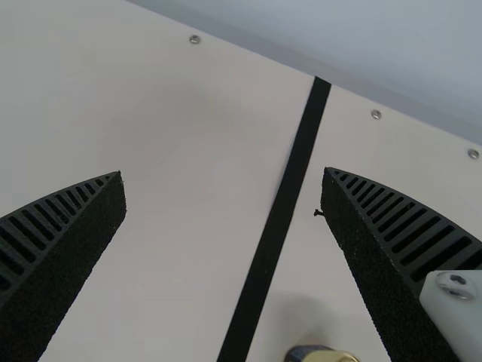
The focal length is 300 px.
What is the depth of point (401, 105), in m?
0.417
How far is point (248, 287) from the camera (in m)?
0.281
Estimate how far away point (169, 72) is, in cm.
35.4
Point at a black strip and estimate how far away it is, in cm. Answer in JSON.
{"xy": [235, 348], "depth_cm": 26.1}
